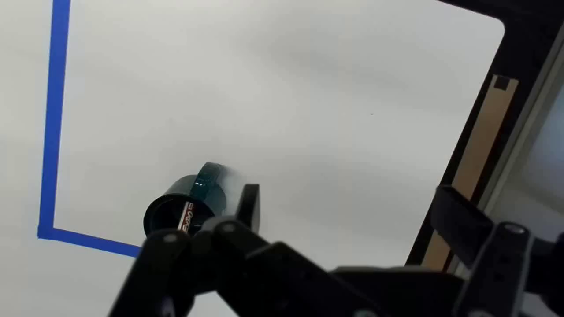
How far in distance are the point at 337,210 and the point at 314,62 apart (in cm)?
24.0

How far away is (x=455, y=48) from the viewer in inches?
18.10

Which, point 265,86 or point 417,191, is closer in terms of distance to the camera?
point 265,86

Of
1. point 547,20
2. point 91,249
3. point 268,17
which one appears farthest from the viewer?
point 547,20

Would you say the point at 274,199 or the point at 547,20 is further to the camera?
the point at 547,20

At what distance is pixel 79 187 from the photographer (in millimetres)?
527

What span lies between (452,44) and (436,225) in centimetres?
39.6

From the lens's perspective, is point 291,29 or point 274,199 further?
point 274,199

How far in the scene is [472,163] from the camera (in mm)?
1367

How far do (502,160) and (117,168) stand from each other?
1.387 m

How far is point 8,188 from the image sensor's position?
20.78 inches

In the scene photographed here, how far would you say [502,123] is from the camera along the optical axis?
1315mm

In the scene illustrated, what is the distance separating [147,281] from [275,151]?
1.389 ft

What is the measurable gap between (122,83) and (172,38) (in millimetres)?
101

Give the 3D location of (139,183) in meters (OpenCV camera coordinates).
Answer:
(-0.235, 0.038, 0.526)

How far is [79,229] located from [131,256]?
0.098 m

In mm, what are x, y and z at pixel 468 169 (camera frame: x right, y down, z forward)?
(786, 42, 1375)

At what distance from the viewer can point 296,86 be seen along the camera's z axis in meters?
0.477

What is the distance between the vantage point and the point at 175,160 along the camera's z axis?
0.513 metres

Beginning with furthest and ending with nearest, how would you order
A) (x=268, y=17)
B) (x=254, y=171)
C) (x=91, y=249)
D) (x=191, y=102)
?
(x=91, y=249) > (x=254, y=171) > (x=191, y=102) > (x=268, y=17)

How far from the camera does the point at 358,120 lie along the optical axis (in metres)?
0.492

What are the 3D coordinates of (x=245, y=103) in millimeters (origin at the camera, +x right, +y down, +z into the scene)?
(-57, -84, 485)

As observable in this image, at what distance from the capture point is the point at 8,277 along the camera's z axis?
0.578 m
